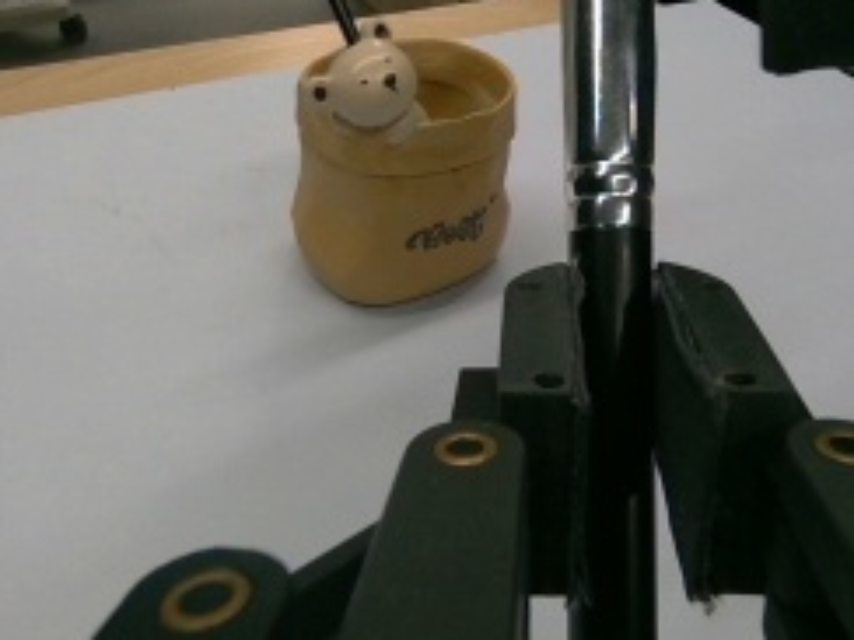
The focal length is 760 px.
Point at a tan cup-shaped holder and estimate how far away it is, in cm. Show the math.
Position in the image: (397, 204)
Endpoints: (301, 166), (500, 175)
Size in the image = √((500 − 301)² + (175 − 166)²) = 199 px
Actual size ≈ 7.1 cm
Depth = focal length × actual size ÷ size in the image = 760 × 7.1 ÷ 199 = 27.1 cm
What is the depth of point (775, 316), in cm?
31.6
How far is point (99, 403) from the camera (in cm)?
24.5
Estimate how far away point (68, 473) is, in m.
0.224
